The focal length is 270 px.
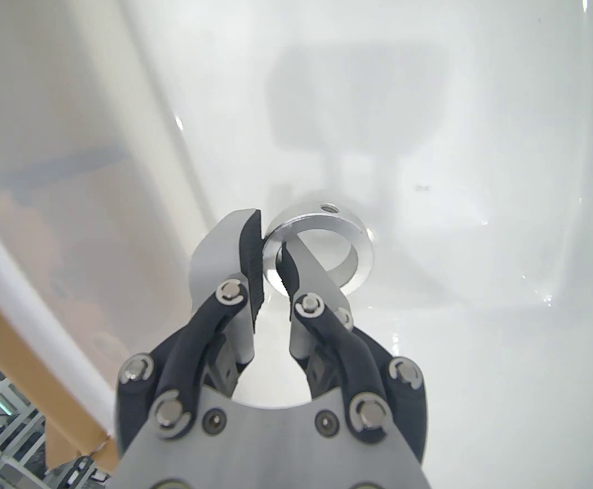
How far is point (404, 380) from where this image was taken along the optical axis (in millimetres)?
74

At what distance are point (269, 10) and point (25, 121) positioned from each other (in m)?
0.11

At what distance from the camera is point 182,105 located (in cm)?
12.6

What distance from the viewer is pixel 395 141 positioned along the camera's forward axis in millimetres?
117

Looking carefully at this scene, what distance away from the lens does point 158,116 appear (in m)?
0.13

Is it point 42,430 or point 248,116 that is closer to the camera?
point 248,116

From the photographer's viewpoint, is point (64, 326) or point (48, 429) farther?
point (48, 429)

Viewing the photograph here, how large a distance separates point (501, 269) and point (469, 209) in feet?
0.12

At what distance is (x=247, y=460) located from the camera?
53 millimetres

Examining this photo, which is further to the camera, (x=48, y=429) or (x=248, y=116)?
(x=48, y=429)

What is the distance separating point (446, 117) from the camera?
0.11 metres

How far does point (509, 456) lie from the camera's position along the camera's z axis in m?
0.21

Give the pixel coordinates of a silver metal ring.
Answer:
(320, 249)

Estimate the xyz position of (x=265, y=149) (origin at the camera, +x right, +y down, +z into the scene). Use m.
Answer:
(-0.015, -0.047, 0.130)

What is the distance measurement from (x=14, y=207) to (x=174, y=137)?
7.7 cm

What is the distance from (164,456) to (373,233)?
0.12m

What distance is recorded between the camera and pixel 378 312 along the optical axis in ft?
0.54

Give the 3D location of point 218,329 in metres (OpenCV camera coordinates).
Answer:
(-0.023, 0.026, 0.078)
